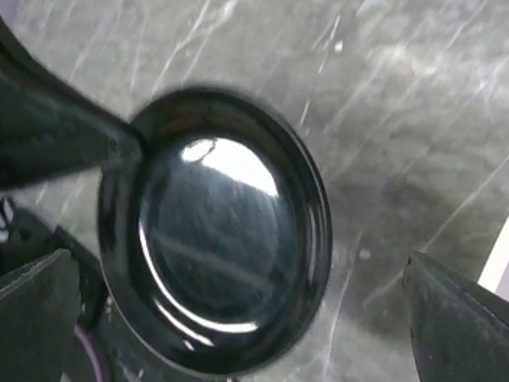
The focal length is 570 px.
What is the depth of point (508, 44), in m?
0.314
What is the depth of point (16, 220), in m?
0.627
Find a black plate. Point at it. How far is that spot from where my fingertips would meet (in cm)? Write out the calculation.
Where the fingertips would meet: at (241, 263), depth ≈ 14.9 cm
Black plate: at (216, 225), depth ≈ 29.8 cm
Forward = object depth - fingertip depth = 29.8 - 14.9 = 14.9 cm
Right of the fingertips ≈ -1.9 cm
Down from the fingertips ≈ -0.2 cm
Total distance = √(forward² + right² + down²) = √(14.9² + (-1.9)² + (-0.2)²) = 15.0 cm
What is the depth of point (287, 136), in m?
0.261
